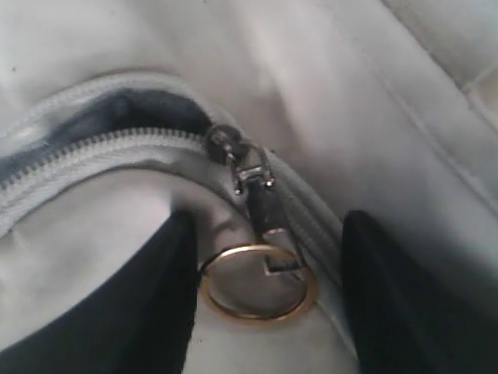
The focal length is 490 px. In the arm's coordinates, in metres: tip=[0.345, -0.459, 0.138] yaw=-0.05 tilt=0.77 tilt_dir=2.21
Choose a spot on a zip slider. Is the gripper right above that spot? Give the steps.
Zip slider: at (229, 148)
Where the gripper would land: (269, 246)
Offset right in the image ≈ -0.002 m
Offset up in the image ≈ 0.023 m
Image right, in the arm's axes = (cos(yaw), sin(yaw)) = (cos(-0.05), sin(-0.05)) = (0.999, -0.050)
Image up, in the arm's axes = (-sin(yaw), cos(yaw)) = (0.050, 0.999)
Move = offset right · image right + offset up · image up = -0.002 · (0.999, -0.050) + 0.023 · (0.050, 0.999) = (-0.001, 0.023) m
Goal = tip + move = (0.345, -0.459) + (-0.001, 0.023) = (0.344, -0.436) m
Length of the move = √((-0.001)² + 0.023²) = 0.023 m
Lined up (within 0.02 m)? 0.023 ≥ 0.02, so no
